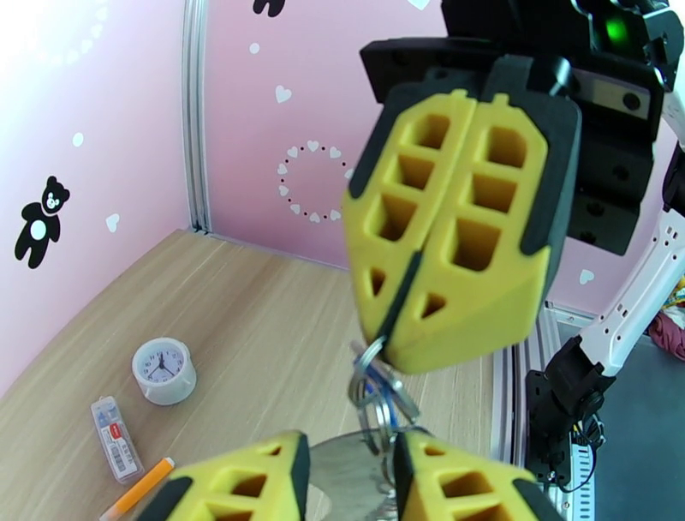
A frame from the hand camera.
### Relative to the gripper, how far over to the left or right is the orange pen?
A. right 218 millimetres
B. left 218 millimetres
B

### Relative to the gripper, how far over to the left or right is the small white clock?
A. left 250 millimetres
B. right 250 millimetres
A

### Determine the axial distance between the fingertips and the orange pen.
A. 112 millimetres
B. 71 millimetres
A

